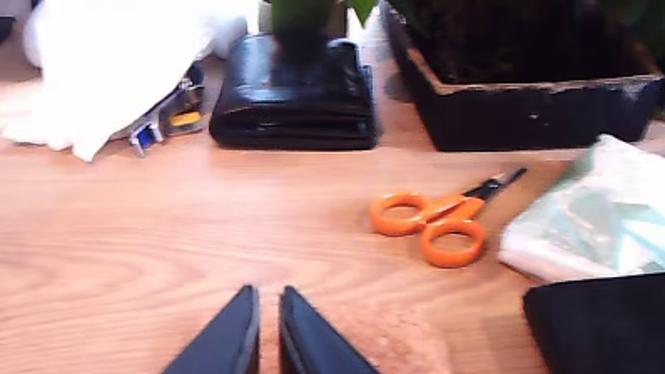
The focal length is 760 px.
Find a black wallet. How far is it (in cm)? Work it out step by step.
Location: (299, 96)
Edges: (221, 92), (371, 92)
Apparent size = 371 − 221 = 150 px
Actual size ≈ 8.9 cm
Depth = focal length × actual size / apparent size = 760 × 8.9 / 150 = 45.1 cm
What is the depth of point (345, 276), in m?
0.34
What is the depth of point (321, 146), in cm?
42.8
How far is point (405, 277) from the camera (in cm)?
33.5
